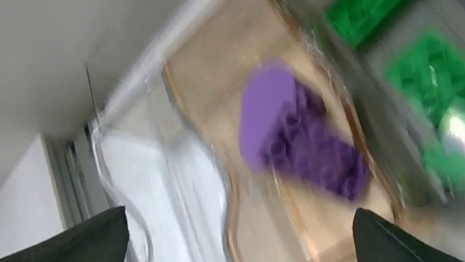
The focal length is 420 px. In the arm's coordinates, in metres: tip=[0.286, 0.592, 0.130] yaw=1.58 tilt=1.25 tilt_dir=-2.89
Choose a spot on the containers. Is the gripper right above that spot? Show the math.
Containers: pixel (256, 232)
Going straight down, the gripper lands at: (354, 244)
Offset right in the picture ≈ -0.064 m
Offset up in the picture ≈ 0.012 m
Picture right, in the arm's axes = (cos(yaw), sin(yaw)) = (cos(1.58), sin(1.58)) = (-0.009, 1.000)
Picture up, in the arm's axes = (-sin(yaw), cos(yaw)) = (-1.000, -0.009)
Move = offset right * picture right + offset up * picture up = -0.064 * (-0.009, 1.000) + 0.012 * (-1.000, -0.009) = (-0.011, -0.064) m
Goal = tip + move = (0.286, 0.592) + (-0.011, -0.064) = (0.275, 0.528) m
Length of the move = sqrt((-0.011)^2 + (-0.064)^2) = 0.065 m
Lined up (within 0.02 m)? 0.065 >= 0.02, so no
